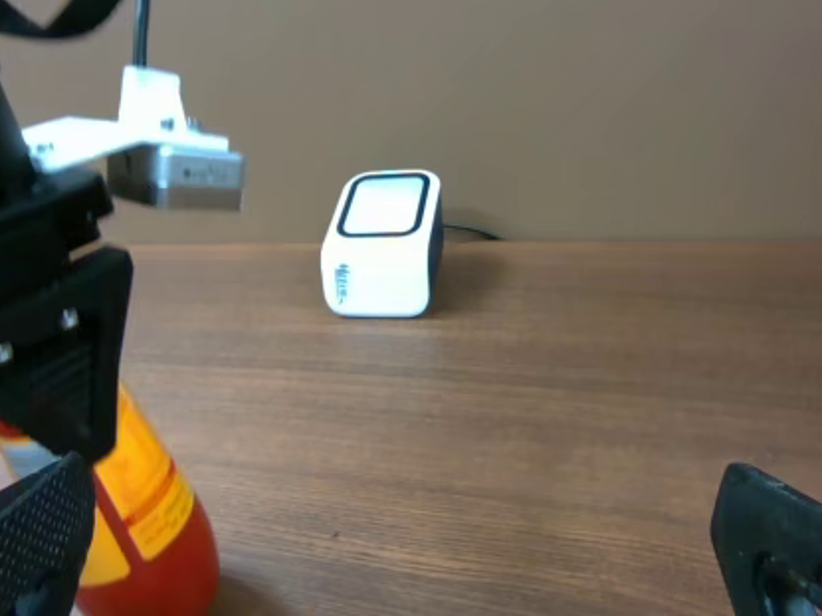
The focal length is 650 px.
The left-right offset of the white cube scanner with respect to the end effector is 0.018 m left.
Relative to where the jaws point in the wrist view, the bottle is 0.140 m down.
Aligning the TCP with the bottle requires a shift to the left.
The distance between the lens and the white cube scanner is 0.516 m.
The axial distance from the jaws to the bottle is 0.102 m.
